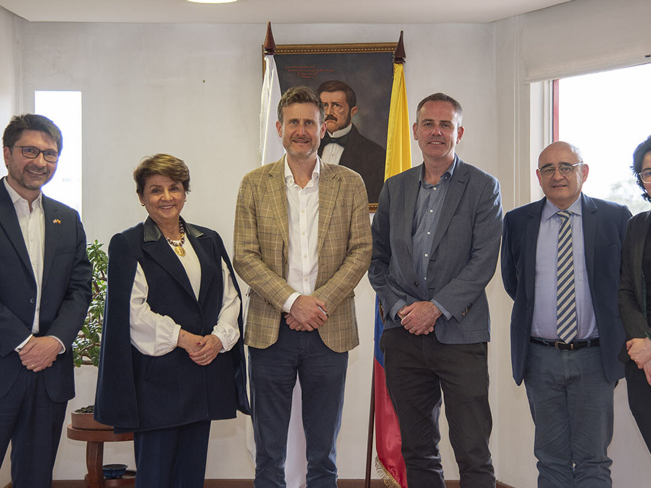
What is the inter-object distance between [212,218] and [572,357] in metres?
2.58

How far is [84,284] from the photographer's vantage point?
296 cm

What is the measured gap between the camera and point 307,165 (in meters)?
3.03

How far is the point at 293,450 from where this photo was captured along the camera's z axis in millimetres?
3735

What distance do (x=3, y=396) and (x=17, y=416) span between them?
0.12 m

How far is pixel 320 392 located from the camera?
2.93m

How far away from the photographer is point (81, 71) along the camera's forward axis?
4.57 m

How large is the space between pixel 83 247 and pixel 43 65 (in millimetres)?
2105

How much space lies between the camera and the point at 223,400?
288 centimetres

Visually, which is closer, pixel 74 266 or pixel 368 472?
pixel 74 266

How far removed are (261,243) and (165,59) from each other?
85.7 inches

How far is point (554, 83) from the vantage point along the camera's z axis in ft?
14.4

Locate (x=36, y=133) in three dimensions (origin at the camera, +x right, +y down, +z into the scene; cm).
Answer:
(-115, -44, 280)

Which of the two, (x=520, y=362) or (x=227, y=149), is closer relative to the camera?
(x=520, y=362)

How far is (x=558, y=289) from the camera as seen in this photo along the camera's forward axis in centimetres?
294

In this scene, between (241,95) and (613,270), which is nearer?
(613,270)

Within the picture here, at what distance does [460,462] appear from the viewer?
2807 mm

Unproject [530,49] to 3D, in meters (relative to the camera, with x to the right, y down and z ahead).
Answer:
(1.26, -1.20, 4.32)

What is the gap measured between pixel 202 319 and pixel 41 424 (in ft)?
2.47

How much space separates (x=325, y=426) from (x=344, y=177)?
106cm

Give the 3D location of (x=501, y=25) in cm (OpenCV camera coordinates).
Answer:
(114, -142, 454)
